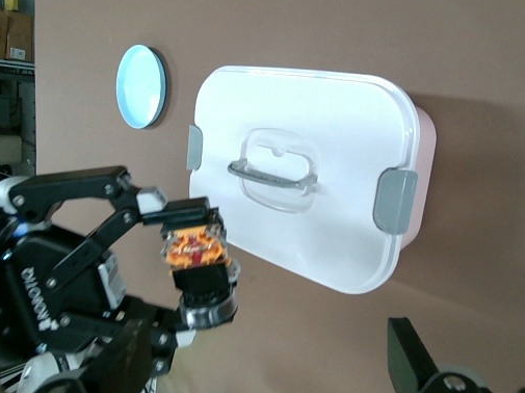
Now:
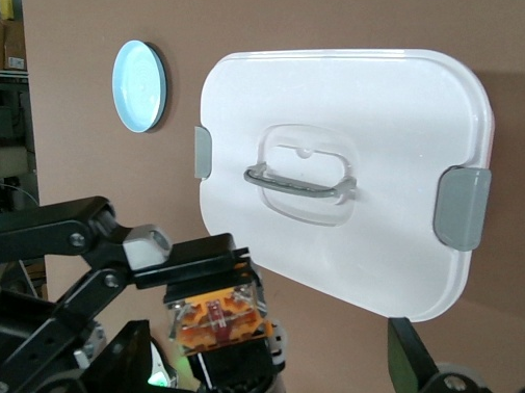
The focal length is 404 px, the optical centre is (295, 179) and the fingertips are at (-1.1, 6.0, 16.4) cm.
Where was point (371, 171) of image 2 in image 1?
[329, 169]
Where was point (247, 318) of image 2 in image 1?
[213, 248]
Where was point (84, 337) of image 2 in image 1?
[105, 257]
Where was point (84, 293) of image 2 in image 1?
[109, 225]
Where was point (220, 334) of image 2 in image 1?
[195, 258]
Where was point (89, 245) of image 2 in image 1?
[115, 194]
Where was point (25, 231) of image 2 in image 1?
[76, 182]
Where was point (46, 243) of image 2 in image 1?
[89, 190]
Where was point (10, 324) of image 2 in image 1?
[60, 244]
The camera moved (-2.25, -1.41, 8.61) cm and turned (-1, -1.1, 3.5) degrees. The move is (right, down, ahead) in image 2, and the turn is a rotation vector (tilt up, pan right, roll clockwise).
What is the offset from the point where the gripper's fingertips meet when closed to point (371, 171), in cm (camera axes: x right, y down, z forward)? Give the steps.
Match in image 1: (329, 169)
Lens distortion: small
With the camera's turn undone = (329, 169) rotated by (1, 1.1, -3.5) degrees = (336, 160)
Parallax in x = 336 − 371 = -35 px
Pixels from centre = 336 − 295 = 41 px
Depth = (focal length × move right − pixels from centre × move ahead) ÷ parallax = (404 × (-2.25) − 41 × 8.61) ÷ (-35) = (-909 − 353.01) ÷ (-35) = -1262.01 ÷ (-35) = 36.1 cm
Right of the camera = (x − centre x) × depth ÷ focal length = (371 − 295) × 36.1 ÷ 404 = 6.8 cm
Down from the camera = (y − centre y) × depth ÷ focal length = (171 − 179) × 36.1 ÷ 404 = -0.7 cm
Offset = (right, down, depth) − fingertips = (6.8, -0.7, 36.1) − (-1.1, 6.0, 16.4) = (7.9, -6.7, 19.7) cm
Between the fingers? no
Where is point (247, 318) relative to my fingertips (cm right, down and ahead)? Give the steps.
Match in image 1: (213, 248)
Lens distortion: small
With the camera's turn undone = (213, 248) rotated by (1, 1.1, -3.5) degrees = (225, 245)
Parallax in y = 245 − 318 = -73 px
Pixels from centre = 245 − 179 = 66 px
Depth = (focal length × move down − pixels from centre × move ahead) ÷ parallax = (404 × (-1.41) − 66 × 8.61) ÷ (-73) = (-569.64 − 568.26) ÷ (-73) = -1137.9 ÷ (-73) = 15.6 cm
Right of the camera = (x − centre x) × depth ÷ focal length = (247 − 295) × 15.6 ÷ 404 = -1.9 cm
Down from the camera = (y − centre y) × depth ÷ focal length = (318 − 179) × 15.6 ÷ 404 = 5.4 cm
Offset = (right, down, depth) − fingertips = (-1.9, 5.4, 15.6) − (-1.1, 6.0, 16.4) = (-0.8, -0.6, -0.8) cm
Between the fingers? yes
